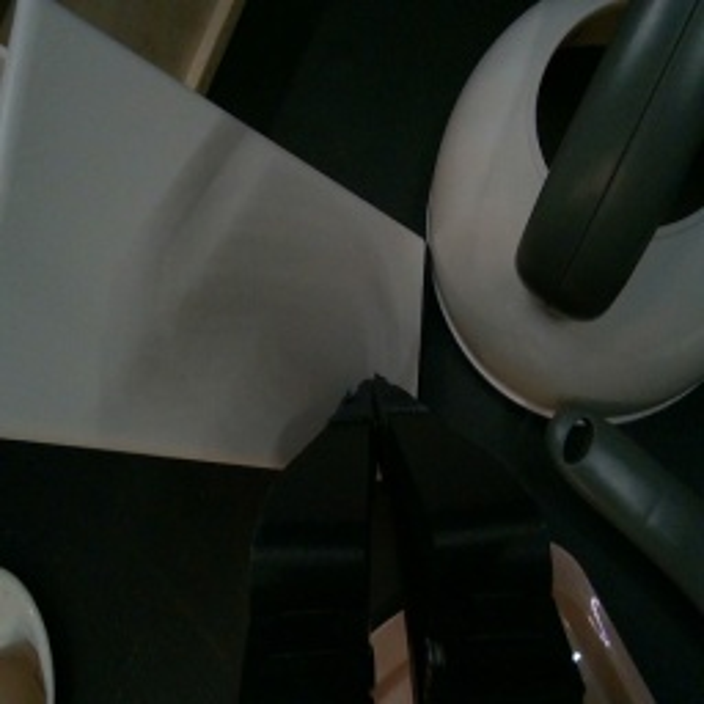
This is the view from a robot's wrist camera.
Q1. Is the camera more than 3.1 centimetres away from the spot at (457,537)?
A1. yes

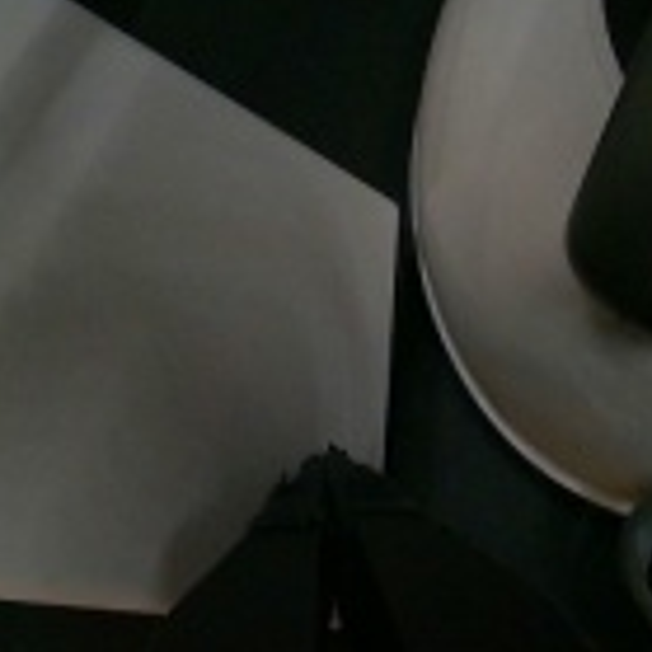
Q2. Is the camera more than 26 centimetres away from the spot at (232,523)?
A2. no

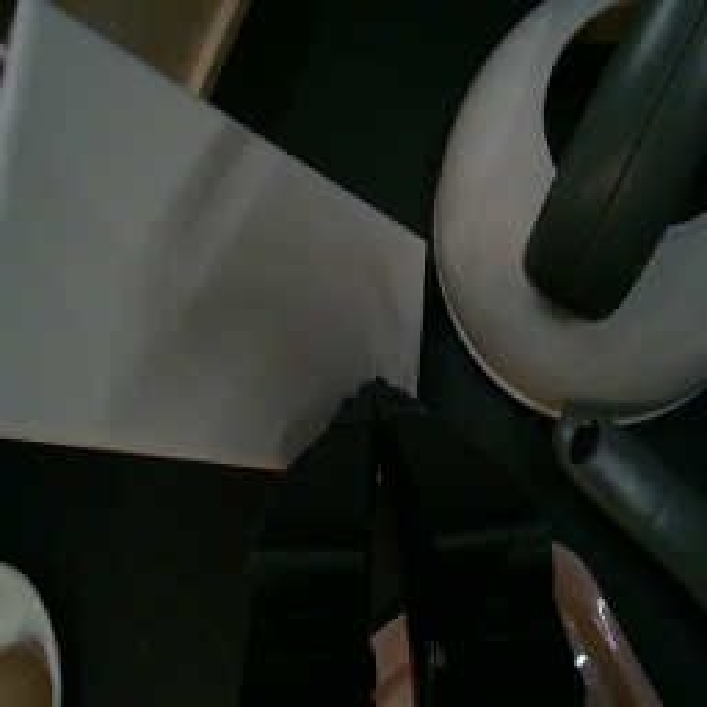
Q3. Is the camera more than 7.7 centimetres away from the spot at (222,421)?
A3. yes

